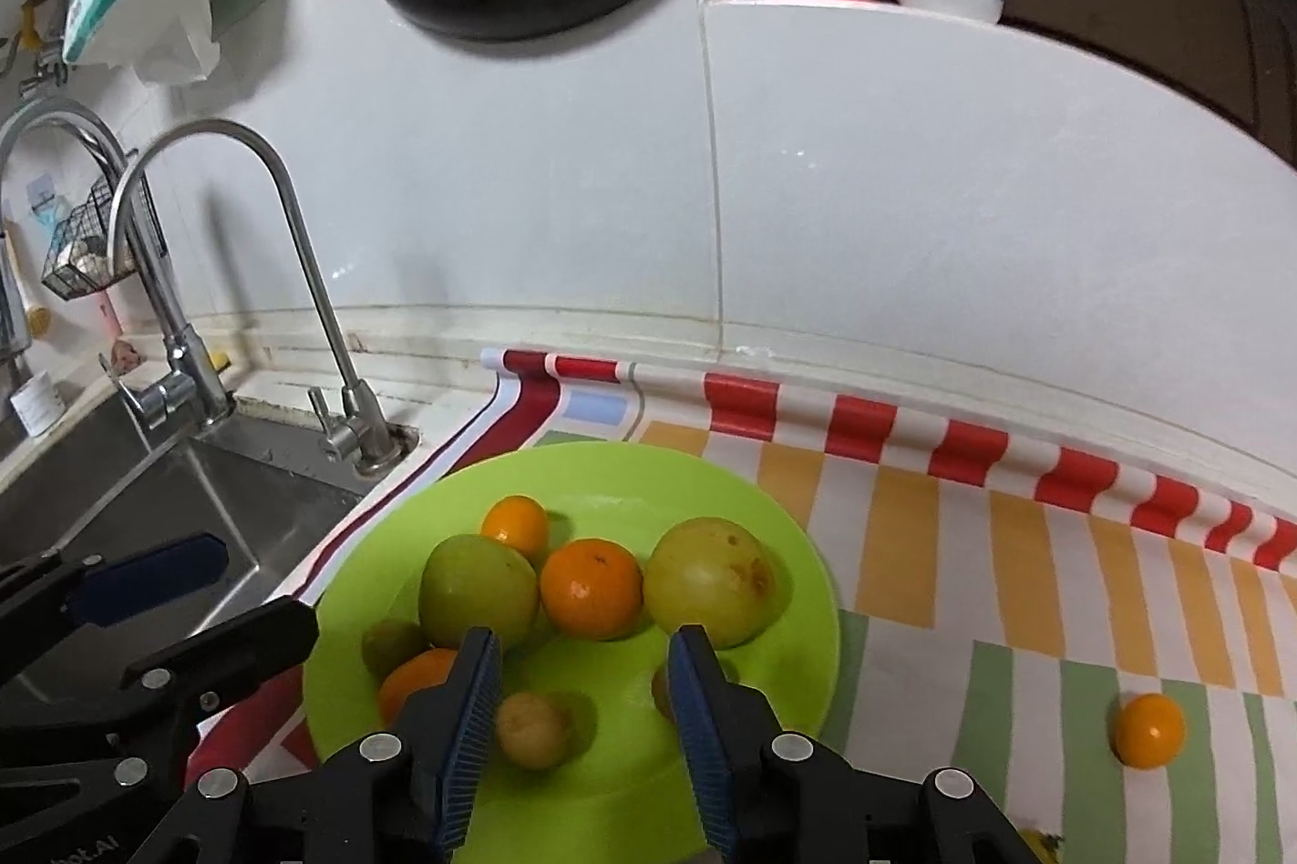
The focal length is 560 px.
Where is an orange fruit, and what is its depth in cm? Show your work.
Position in the image: (588, 581)
Edge pixels: (540, 589), (642, 589)
Size in the image = 642 - 540 = 102 px
True size: about 3.9 cm
Distance from the camera = focal length * true size / size in the image = 560 * 3.9 / 102 = 21.4 cm
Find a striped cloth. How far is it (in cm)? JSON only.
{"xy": [1019, 585], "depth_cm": 21.0}
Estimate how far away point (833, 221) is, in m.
0.24
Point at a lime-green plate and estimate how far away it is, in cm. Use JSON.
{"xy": [609, 815], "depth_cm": 15.9}
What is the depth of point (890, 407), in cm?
26.5
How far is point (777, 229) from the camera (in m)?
0.26
